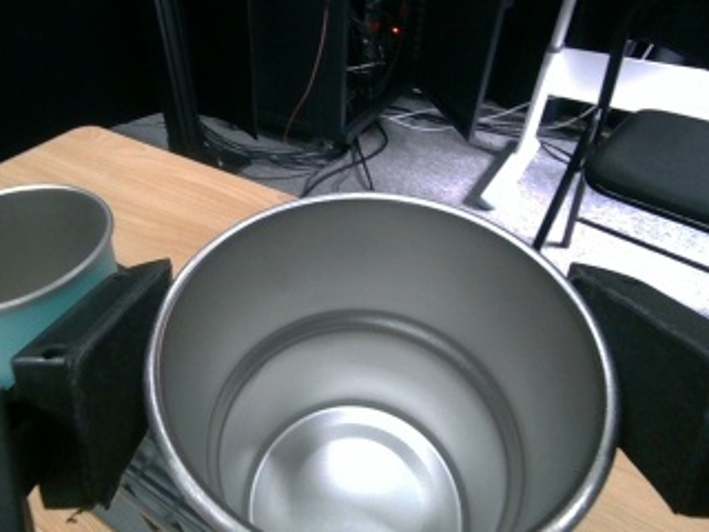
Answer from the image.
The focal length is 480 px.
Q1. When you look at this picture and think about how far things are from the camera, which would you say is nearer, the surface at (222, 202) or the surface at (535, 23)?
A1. the surface at (222, 202)

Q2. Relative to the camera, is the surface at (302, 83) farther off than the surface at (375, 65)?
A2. nope

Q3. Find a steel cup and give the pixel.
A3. (379, 366)

